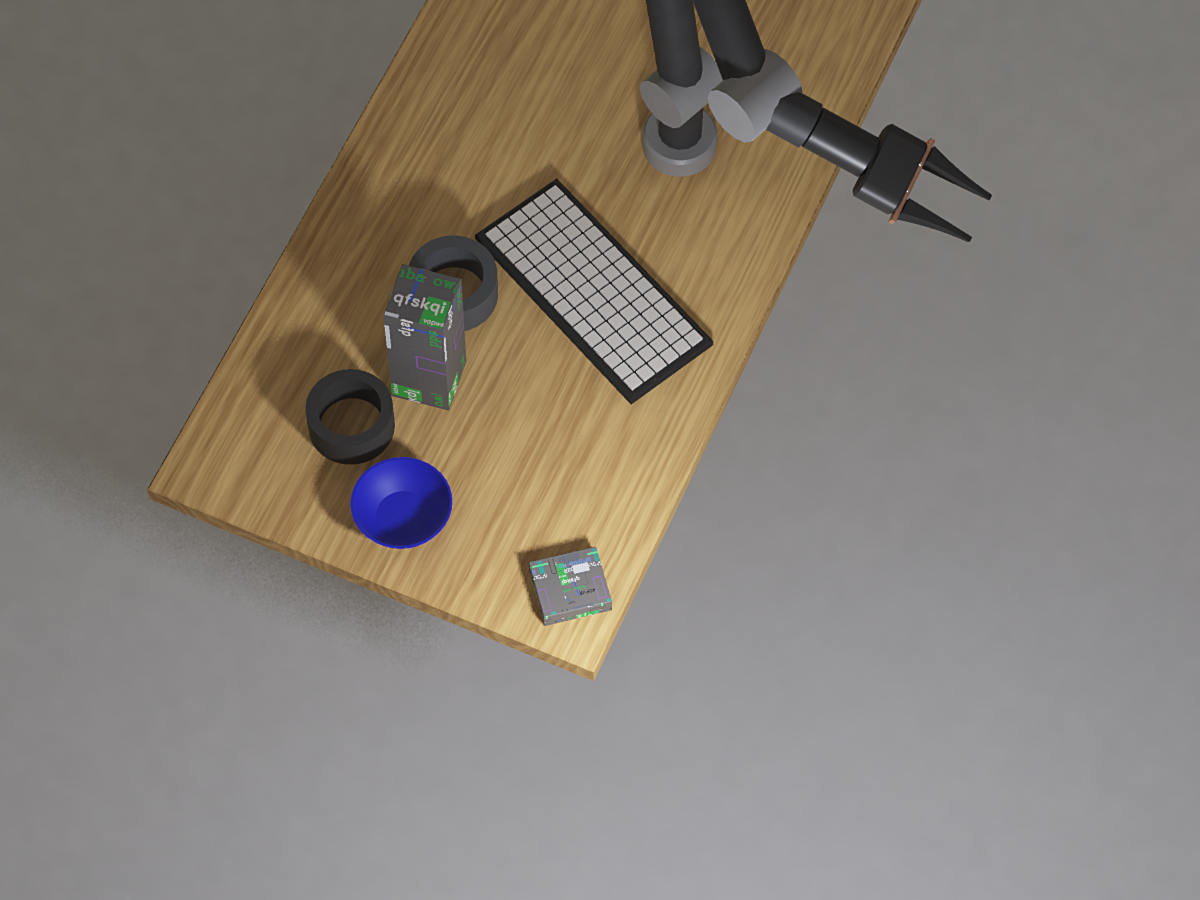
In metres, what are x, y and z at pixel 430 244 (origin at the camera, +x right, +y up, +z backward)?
(-0.206, 0.250, -3.866)

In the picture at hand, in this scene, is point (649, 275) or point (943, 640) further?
point (943, 640)

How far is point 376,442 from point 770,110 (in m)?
0.642

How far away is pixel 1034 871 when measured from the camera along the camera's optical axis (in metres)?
4.272

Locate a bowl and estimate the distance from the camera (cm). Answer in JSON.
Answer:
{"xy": [401, 502], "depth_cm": 375.3}

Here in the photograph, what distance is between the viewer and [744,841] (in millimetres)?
4289

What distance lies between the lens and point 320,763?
4337mm

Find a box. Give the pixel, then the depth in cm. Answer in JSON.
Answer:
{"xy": [570, 586], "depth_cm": 367.9}

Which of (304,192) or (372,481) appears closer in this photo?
(372,481)

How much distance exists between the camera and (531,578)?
12.159 ft

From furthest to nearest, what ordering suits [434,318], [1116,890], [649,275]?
[1116,890] > [649,275] > [434,318]

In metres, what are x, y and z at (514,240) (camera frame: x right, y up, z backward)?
(-0.105, 0.258, -3.906)

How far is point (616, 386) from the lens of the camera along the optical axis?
382.1 cm

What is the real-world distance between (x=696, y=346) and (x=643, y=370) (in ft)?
0.241

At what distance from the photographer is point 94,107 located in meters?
4.829

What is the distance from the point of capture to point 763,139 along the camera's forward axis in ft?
13.113

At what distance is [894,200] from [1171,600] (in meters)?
1.178

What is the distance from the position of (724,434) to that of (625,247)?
70.8cm

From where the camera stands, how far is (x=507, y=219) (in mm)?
3920
